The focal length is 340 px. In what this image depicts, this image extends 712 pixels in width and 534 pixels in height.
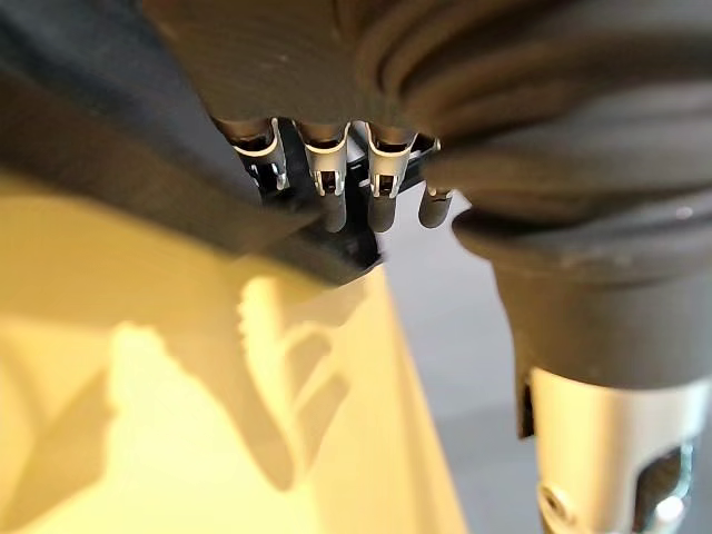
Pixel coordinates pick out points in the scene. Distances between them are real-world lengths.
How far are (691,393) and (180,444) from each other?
0.399 feet

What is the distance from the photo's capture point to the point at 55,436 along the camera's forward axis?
7.7cm

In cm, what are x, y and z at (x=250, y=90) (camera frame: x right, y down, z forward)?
(-2.7, -4.5, 8.0)

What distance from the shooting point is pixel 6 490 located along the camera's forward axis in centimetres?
6.6

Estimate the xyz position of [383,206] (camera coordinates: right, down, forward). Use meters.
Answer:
(0.010, -0.034, 0.157)

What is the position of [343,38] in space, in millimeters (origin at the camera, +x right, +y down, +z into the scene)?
(-4, -45, 63)

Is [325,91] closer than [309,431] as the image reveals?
Yes

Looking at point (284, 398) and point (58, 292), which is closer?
point (58, 292)

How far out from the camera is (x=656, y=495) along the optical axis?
0.188 feet

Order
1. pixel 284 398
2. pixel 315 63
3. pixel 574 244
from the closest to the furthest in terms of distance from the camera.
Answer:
pixel 574 244
pixel 315 63
pixel 284 398

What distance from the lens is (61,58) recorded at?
0.10 m

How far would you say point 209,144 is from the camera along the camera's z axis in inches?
5.65

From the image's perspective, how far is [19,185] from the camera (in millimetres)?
91

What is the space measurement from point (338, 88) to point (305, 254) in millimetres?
120

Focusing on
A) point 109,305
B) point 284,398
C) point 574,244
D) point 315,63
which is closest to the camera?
point 574,244

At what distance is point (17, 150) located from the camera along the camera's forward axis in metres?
0.09

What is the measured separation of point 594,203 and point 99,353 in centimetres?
11.9

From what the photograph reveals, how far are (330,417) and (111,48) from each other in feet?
0.59

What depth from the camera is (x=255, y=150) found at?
0.12 m

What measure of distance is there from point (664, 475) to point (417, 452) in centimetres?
22.6

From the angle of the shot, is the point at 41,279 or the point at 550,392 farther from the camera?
the point at 41,279

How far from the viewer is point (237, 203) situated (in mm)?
128

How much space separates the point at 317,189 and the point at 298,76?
7.3 cm
